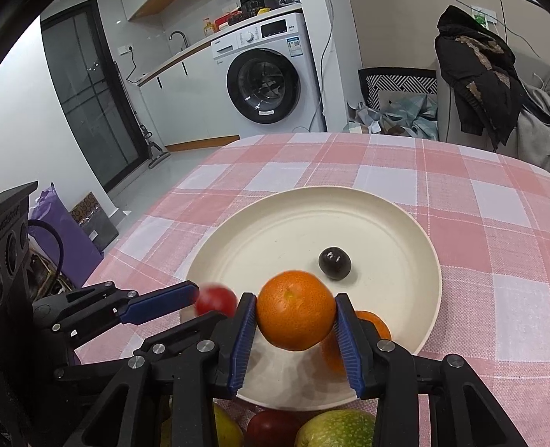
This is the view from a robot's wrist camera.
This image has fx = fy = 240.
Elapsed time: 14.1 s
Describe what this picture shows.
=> A black robotic gripper holds an orange fruit over a cream plate with other fruit on a pink checked tablecloth, with a washing machine and counter in the background.
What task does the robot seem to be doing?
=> Moving fruit at a plate
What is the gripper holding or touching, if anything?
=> The gripper has a round orange fruit between its fingers.
Give me the depth of the green-yellow fruit seen at (334,442). [cm] A rough figure will do.
=> 6
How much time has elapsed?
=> 14.1 s
